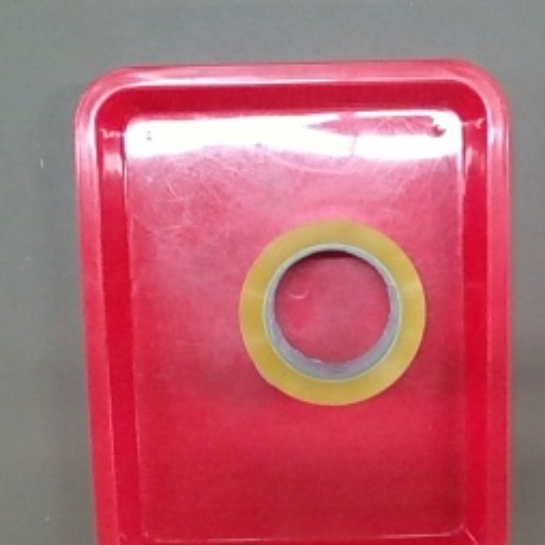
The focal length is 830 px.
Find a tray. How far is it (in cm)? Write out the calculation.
Position in the image: (131, 526)
Edges: (86, 332), (508, 323)
Apparent span = √((508 − 86)² + (332 − 323)²) = 422 px
Real span ≈ 26.4 cm
Depth = focal length × real span / apparent span = 830 × 26.4 / 422 = 51.9 cm
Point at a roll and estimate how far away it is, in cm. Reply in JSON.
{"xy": [333, 316], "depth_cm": 54.5}
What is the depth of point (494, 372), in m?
0.526
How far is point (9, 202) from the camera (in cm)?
53.8
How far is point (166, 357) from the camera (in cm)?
54.7
